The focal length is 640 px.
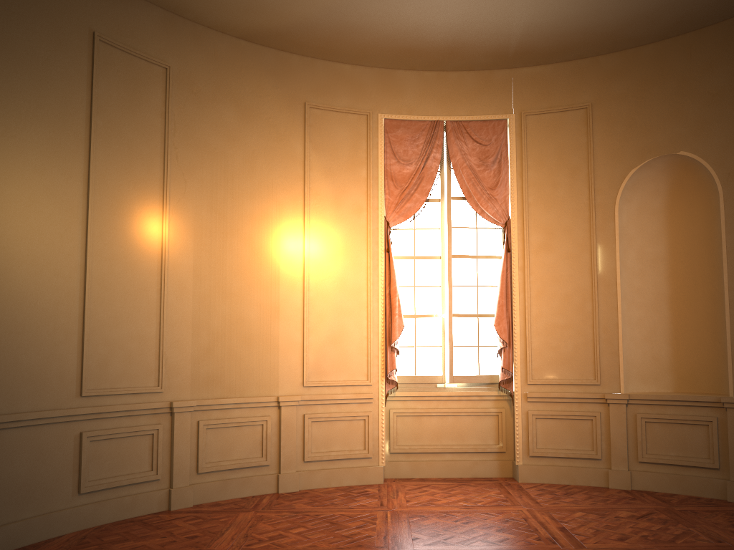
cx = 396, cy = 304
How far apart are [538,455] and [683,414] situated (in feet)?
4.58

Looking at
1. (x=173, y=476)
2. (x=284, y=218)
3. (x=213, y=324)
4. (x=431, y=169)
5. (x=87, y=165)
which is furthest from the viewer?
(x=431, y=169)

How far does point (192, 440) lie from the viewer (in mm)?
5460

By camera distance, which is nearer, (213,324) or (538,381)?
(213,324)

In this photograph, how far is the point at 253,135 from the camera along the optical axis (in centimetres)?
603

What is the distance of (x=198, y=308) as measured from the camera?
219 inches

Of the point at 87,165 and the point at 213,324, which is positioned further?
the point at 213,324

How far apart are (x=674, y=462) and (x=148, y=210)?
511 cm

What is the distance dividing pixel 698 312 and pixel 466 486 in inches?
110

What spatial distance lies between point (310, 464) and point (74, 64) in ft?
12.9

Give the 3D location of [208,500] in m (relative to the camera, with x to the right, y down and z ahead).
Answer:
(-1.62, 1.69, 5.49)

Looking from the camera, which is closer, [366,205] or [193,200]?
[193,200]

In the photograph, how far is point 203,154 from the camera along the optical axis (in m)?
5.70

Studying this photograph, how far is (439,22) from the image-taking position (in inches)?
226

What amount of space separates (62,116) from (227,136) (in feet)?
4.93

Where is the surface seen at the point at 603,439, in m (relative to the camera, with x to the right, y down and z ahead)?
(1.99, 1.30, 6.12)

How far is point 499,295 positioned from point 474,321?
425 millimetres

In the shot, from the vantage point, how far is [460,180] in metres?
6.64

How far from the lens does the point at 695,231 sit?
244 inches

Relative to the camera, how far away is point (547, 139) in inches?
257

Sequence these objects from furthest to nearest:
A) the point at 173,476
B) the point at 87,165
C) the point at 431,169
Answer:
the point at 431,169 → the point at 173,476 → the point at 87,165

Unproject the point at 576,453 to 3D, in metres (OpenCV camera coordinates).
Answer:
(1.75, 1.45, 6.18)

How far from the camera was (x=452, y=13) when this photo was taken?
221 inches
